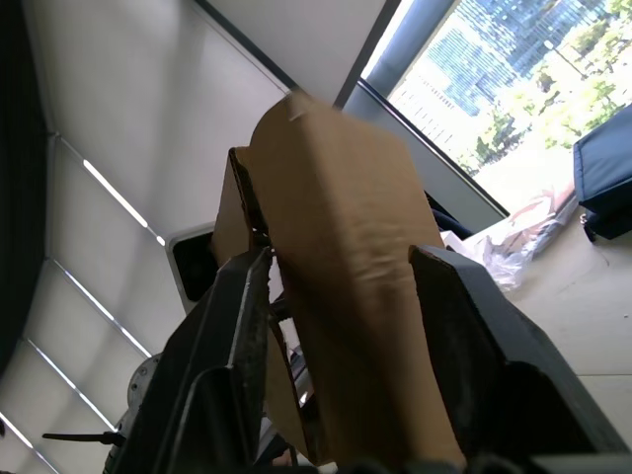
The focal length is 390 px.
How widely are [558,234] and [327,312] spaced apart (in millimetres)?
532

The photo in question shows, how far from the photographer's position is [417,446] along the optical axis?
8.9 centimetres

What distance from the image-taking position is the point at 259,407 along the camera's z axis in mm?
74

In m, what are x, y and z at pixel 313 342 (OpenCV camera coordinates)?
(-0.001, 0.030, 0.109)

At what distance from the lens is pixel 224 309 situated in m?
0.07

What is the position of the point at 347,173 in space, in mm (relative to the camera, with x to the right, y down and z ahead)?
(8, -17, 103)

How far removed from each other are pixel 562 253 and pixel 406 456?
1.577 feet

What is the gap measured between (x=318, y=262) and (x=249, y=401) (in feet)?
0.13

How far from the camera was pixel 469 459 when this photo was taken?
0.231 feet

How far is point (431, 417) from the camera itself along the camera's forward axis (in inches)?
3.62

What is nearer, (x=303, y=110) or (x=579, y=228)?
(x=303, y=110)

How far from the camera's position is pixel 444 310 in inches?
3.07

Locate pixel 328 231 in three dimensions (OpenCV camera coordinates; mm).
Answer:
(2, -1, 95)

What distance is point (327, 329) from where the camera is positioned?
98 millimetres

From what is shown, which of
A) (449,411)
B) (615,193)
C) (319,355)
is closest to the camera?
(449,411)

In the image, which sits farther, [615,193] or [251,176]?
[615,193]

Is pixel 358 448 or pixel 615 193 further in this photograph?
pixel 615 193

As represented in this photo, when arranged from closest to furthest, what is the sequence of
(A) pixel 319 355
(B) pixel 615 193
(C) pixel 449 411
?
(C) pixel 449 411 → (A) pixel 319 355 → (B) pixel 615 193

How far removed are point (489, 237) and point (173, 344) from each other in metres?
0.62

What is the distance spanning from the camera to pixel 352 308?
9.1 cm

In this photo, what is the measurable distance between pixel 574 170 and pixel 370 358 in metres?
0.50

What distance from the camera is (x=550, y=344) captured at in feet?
0.21
